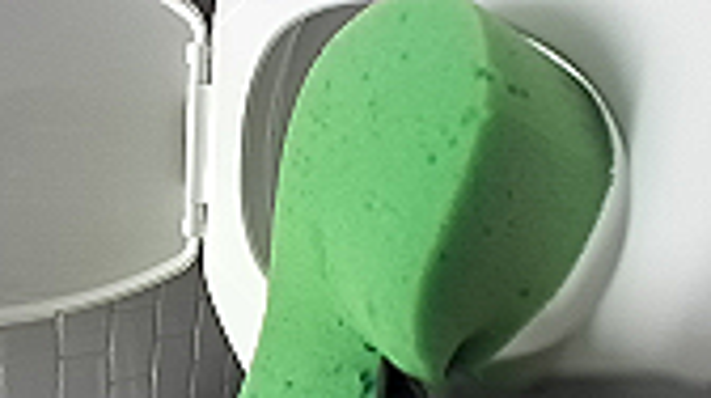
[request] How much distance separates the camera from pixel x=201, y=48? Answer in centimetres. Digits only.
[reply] 39.1
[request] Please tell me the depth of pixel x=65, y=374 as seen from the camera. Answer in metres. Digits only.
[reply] 0.670
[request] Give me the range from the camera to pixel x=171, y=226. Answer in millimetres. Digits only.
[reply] 416
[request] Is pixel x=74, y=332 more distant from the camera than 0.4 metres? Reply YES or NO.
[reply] YES
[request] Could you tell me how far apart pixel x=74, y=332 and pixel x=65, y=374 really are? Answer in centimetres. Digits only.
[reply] 8.5
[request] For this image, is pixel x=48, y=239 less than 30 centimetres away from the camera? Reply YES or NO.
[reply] NO
